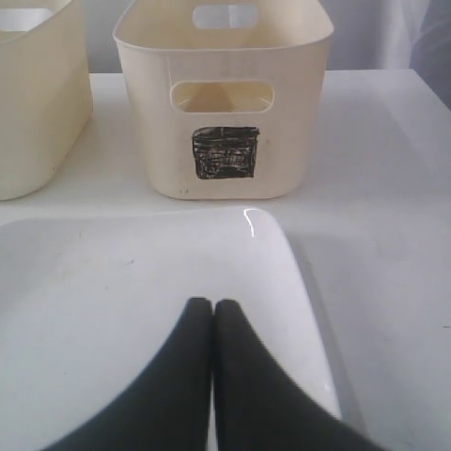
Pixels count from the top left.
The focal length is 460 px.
Quick one: depth of the circle bin seen at (237,113)? Use m.
Answer: approximately 0.367 m
Quick one: depth of the white plate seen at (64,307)? Use m.
Answer: approximately 0.344 m
Is the gripper pointing at the circle bin seen at (237,113) tightly enough, meaning within 0.043 m?
Answer: yes
Should the hand be moved left or right to match up with the white plate?
Answer: left
